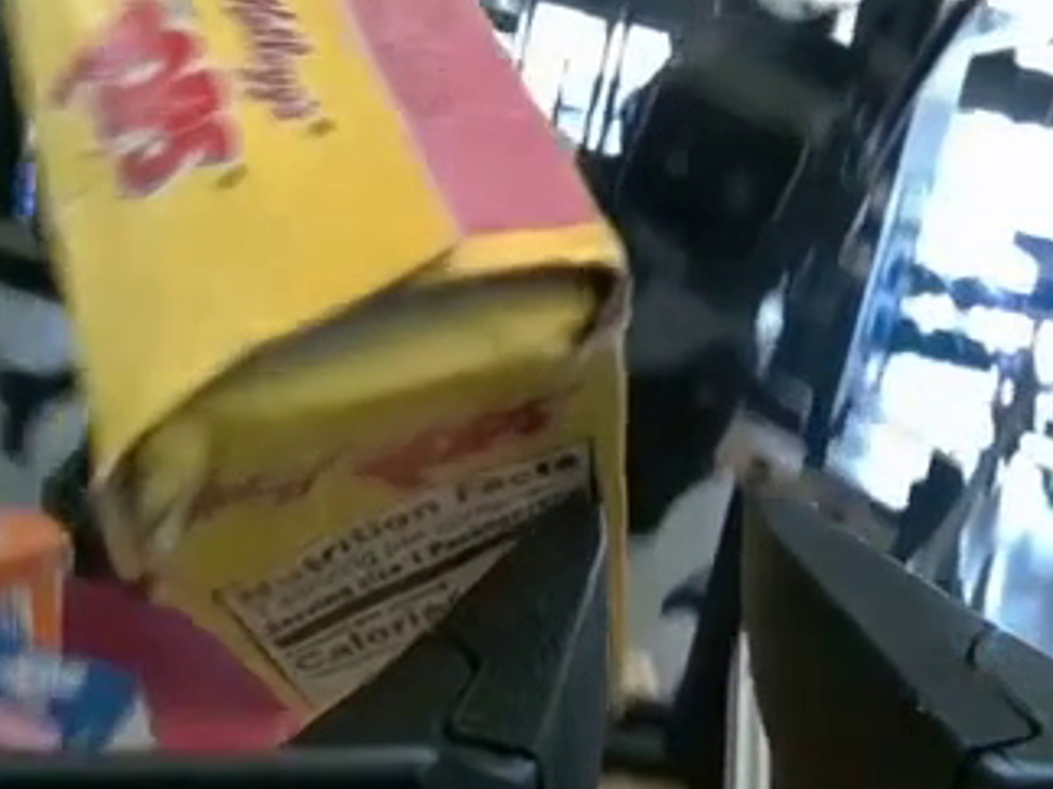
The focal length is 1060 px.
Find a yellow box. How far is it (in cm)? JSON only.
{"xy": [337, 249], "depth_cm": 9.1}
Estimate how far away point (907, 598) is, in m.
0.080
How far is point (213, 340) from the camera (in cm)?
8.9
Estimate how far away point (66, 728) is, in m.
0.376
